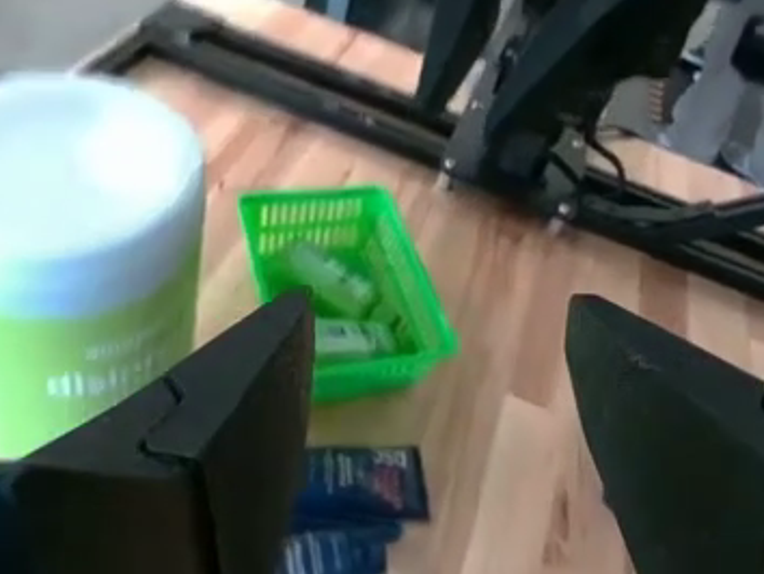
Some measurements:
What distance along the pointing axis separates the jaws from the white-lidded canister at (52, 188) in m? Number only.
0.136

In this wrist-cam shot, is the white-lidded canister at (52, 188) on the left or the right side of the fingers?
left

